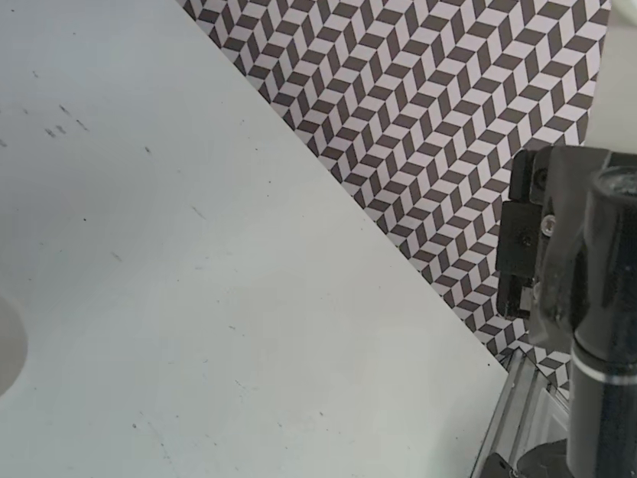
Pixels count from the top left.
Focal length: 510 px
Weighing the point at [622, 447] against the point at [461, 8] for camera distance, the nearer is the point at [622, 447].
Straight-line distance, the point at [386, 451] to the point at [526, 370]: 32.0 cm.
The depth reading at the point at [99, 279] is 48.6 cm.
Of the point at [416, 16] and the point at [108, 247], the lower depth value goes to the point at [108, 247].
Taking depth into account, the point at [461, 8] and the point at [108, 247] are 46.3 cm apart.
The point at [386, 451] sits 52.5 cm from the camera.
